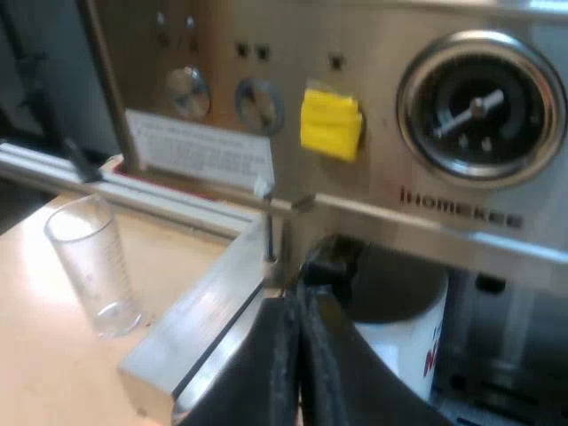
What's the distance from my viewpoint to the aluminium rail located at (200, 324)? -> About 41.3 centimeters
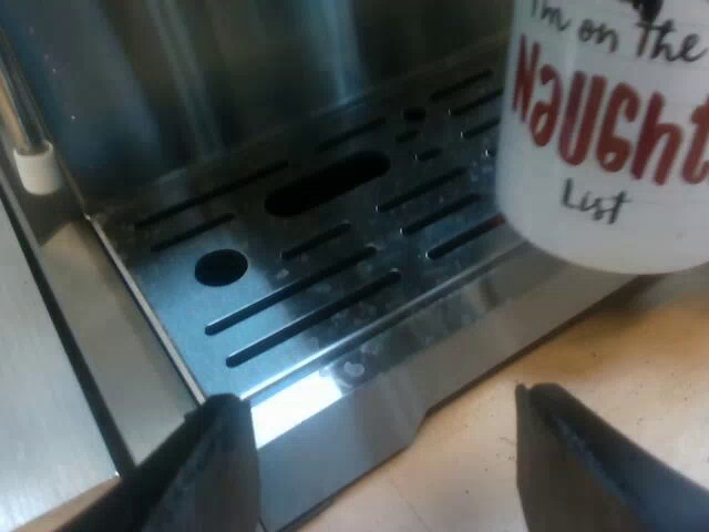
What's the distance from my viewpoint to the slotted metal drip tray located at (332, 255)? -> About 23.6 centimeters
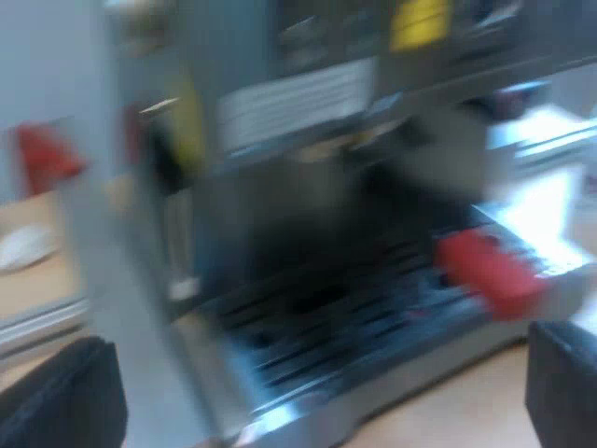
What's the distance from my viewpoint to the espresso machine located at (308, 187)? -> About 42.0 centimeters
